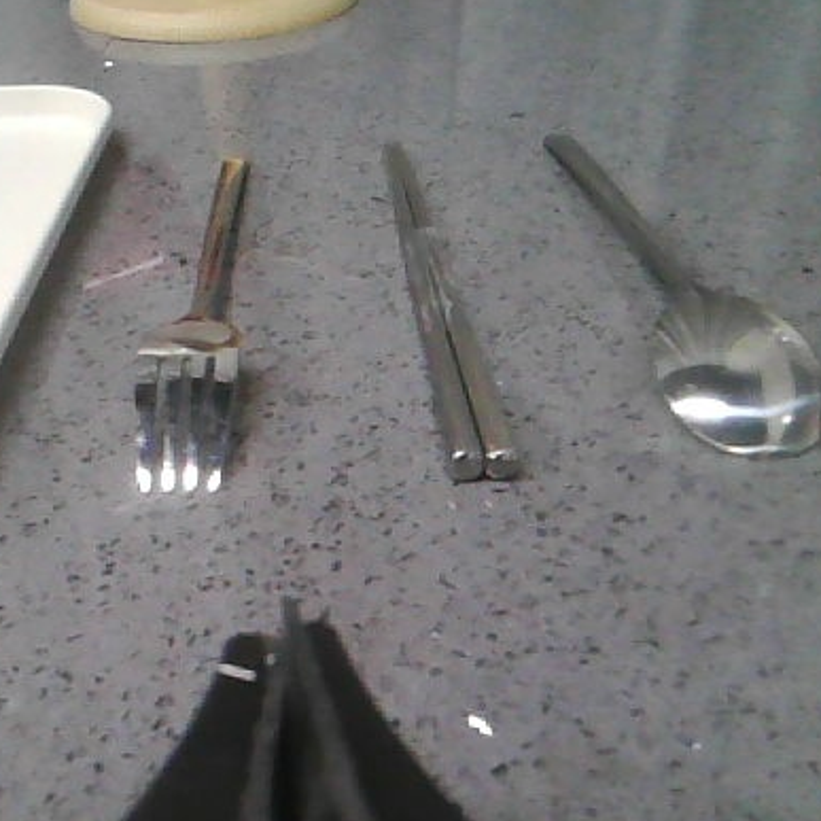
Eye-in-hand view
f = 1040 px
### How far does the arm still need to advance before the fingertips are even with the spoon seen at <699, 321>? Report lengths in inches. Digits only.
5.6

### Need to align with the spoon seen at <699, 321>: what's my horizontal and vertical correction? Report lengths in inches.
3.8 right, 0.3 up

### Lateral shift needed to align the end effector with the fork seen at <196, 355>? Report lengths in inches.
0.8 left

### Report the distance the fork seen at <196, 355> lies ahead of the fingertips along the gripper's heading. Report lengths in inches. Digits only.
4.7

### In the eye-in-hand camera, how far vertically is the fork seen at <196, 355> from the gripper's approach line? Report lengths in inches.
0.2 up

